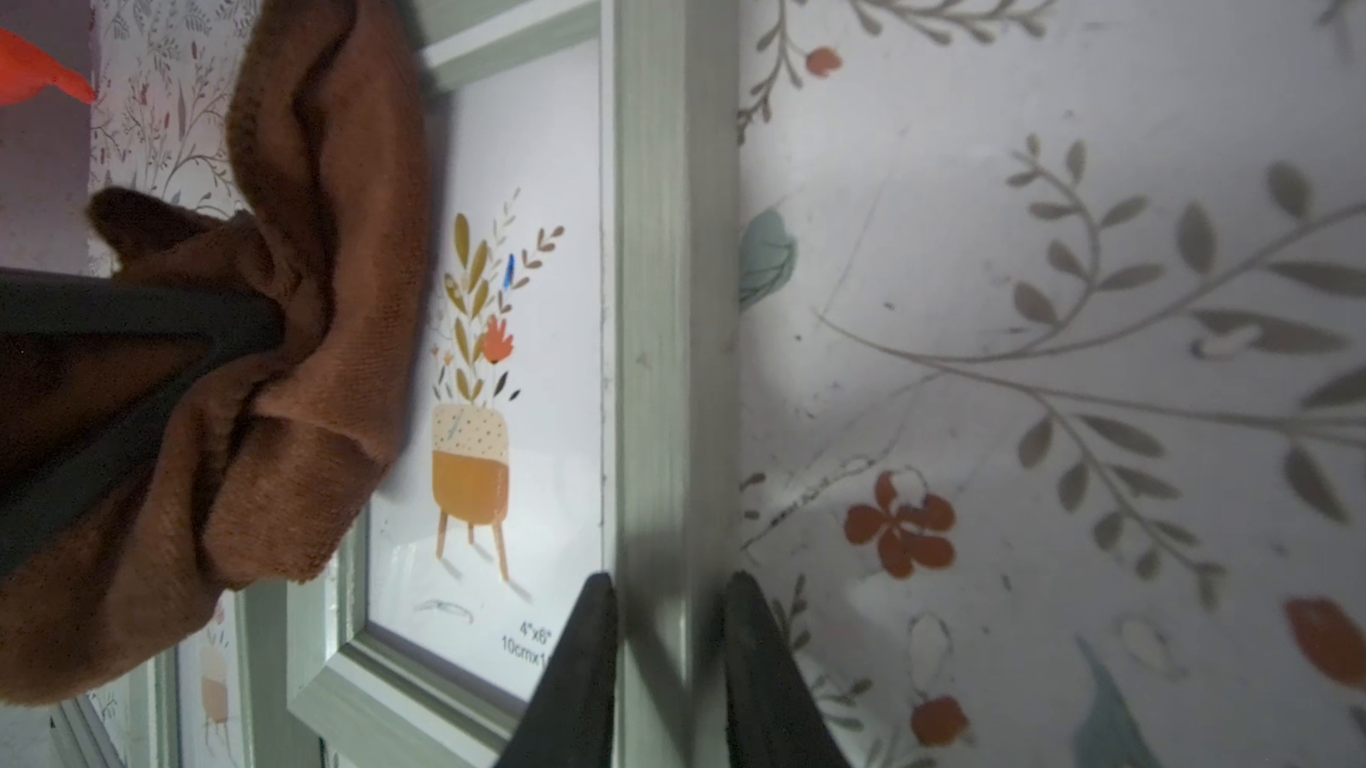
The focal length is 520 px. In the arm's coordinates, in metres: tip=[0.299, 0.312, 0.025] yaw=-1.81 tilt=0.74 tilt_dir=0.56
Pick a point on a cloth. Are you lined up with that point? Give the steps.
Cloth: at (321, 180)
Spot straight below the gripper: (673, 610)
Gap right in the image ≈ -0.098 m
Gap up in the image ≈ 0.083 m
Image right, in the arm's axes = (cos(yaw), sin(yaw)) = (cos(-1.81), sin(-1.81)) = (-0.237, -0.972)
Image up, in the arm's axes = (-sin(yaw), cos(yaw)) = (0.972, -0.237)
Move = gap right × image right + gap up × image up = -0.098 × (-0.237, -0.972) + 0.083 × (0.972, -0.237) = (0.104, 0.076) m
New position = tip + move = (0.299, 0.312) + (0.104, 0.076) = (0.403, 0.388) m
Distance to move = √(0.104² + 0.076²) = 0.129 m
Lined up (within 0.02 m)? 0.129 ≥ 0.02, so no
